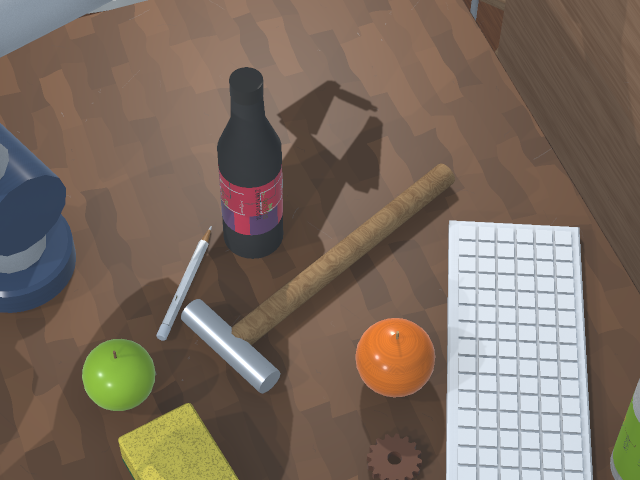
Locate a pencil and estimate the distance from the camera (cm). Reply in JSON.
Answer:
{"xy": [183, 287], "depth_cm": 142.2}

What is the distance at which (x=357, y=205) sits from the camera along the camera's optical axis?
149.4 cm

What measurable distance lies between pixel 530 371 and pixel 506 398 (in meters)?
0.04

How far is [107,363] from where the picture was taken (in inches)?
51.67

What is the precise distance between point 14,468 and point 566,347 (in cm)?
52.1

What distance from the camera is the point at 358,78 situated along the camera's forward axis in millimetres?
1595

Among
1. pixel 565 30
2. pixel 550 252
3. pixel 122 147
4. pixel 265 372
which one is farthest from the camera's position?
pixel 565 30

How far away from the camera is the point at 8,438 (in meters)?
1.33

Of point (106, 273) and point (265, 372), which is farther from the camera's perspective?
point (106, 273)

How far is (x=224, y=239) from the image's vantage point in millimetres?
1464

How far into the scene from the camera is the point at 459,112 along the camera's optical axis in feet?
5.14

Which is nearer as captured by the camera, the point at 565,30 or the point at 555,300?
the point at 555,300

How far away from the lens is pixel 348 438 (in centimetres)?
133.8

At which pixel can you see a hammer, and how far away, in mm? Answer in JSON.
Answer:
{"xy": [306, 284], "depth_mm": 1407}

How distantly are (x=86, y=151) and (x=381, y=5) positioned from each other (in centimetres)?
38.0

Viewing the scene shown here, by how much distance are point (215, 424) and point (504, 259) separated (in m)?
0.33

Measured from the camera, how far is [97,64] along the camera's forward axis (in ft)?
5.26

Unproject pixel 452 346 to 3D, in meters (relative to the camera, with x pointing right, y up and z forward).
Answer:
(0.125, -0.100, 1.380)

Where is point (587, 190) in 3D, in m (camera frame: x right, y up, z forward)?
(0.335, 0.062, 1.835)
